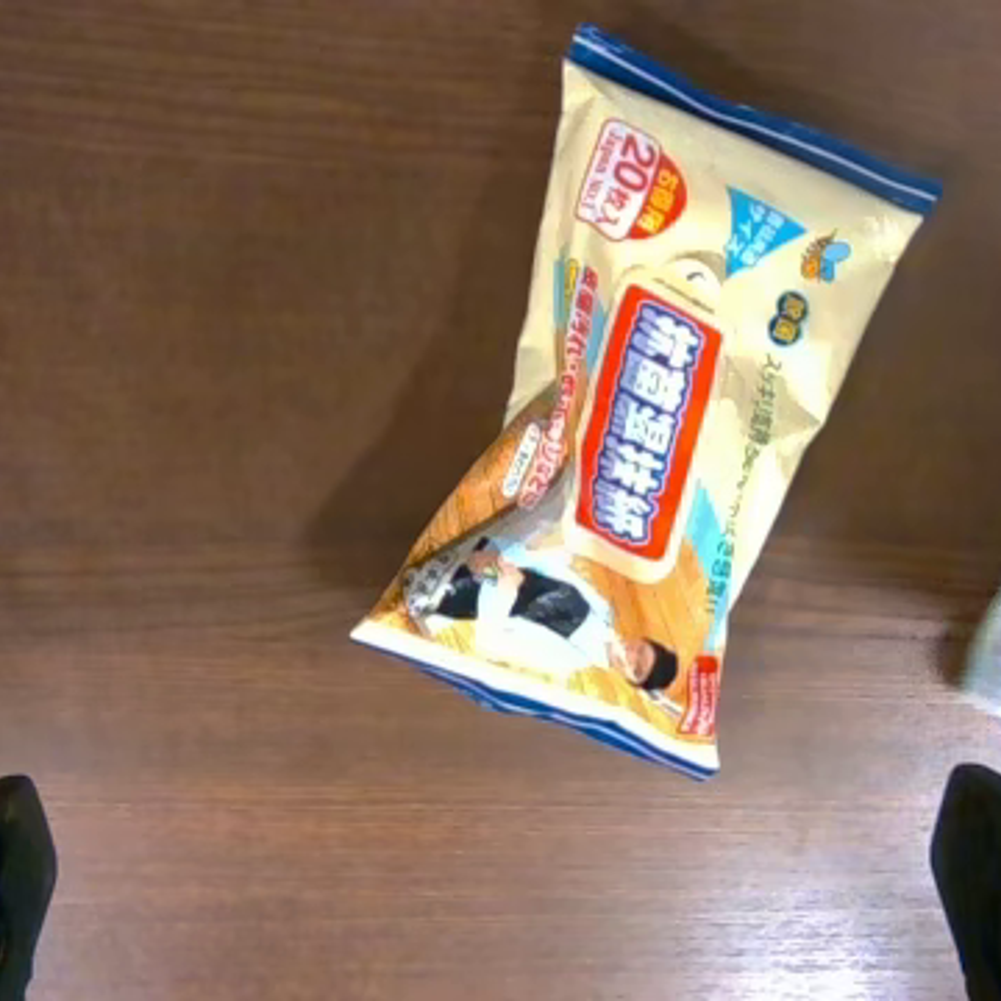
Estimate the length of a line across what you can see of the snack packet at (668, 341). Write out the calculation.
True size ≈ 22.0 cm
Opposite edges: (524, 714), (757, 112)
Size in pixels = √((757 - 524)² + (714 - 112)²) = 646 px
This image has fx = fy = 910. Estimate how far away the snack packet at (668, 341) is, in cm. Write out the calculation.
Depth = focal length × true size / size in pixels = 910 × 22.0 / 646 = 31.0 cm
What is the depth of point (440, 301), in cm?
32.3
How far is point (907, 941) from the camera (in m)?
0.36
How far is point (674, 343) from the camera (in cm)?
30.5
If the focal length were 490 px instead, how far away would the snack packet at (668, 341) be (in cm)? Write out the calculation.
Depth = focal length × true size / size in pixels = 490 × 22.0 / 646 = 16.7 cm
